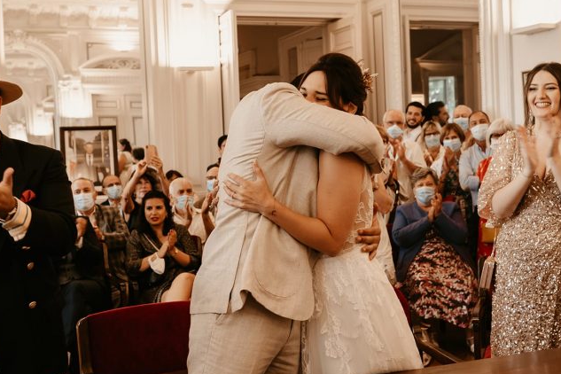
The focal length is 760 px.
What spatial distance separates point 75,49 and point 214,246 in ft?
25.9

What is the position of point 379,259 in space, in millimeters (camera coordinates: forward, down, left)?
(4809, 456, -626)

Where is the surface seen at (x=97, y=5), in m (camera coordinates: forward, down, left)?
(9.04, -2.13, 2.15)

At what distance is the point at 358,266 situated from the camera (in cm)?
186

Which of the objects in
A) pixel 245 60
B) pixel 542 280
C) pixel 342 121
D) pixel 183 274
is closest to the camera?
pixel 342 121

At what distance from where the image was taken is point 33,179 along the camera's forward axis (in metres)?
2.04

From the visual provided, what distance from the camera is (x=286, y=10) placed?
28.4 ft

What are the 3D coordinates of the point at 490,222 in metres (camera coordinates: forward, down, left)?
(3.04, 0.14, -0.84)

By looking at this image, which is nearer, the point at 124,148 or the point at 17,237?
the point at 17,237

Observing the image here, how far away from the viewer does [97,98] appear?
29.8 ft

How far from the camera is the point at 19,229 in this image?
1.87 meters

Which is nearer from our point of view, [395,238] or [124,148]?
[395,238]

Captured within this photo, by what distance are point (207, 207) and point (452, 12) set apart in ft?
13.9

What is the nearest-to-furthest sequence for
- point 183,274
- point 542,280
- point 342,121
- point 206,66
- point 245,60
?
point 342,121
point 542,280
point 183,274
point 206,66
point 245,60

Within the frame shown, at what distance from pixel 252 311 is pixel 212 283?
4.5 inches

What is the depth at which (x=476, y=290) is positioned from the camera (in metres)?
4.81

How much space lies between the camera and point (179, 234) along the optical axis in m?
4.93

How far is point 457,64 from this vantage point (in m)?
8.11

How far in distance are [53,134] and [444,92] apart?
15.2 ft

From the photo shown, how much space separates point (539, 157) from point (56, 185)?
5.75 ft

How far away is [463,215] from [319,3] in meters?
4.23

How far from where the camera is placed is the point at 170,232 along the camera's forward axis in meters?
4.69

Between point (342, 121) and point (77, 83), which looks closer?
point (342, 121)
